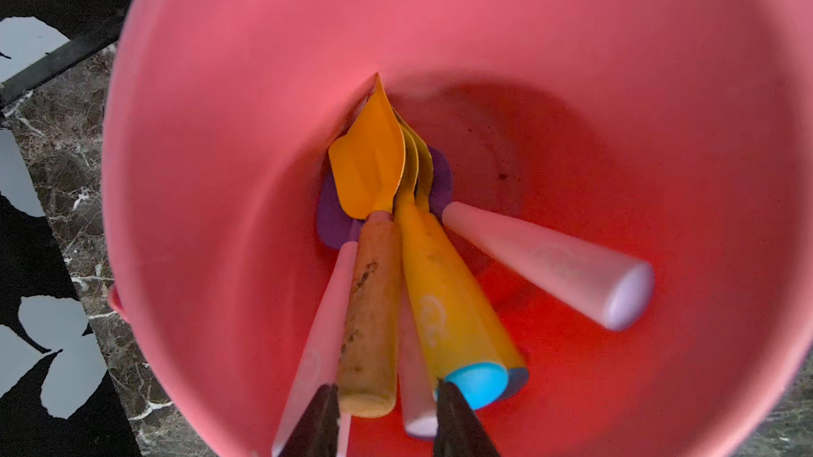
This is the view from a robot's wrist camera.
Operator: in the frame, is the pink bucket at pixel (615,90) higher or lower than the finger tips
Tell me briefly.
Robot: The pink bucket at pixel (615,90) is higher in the frame.
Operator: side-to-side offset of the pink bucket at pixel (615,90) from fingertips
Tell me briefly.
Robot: 87 mm right, approximately.
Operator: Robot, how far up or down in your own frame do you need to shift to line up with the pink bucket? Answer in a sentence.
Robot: The pink bucket is 78 mm up.
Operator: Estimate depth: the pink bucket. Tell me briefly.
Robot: About 113 mm.
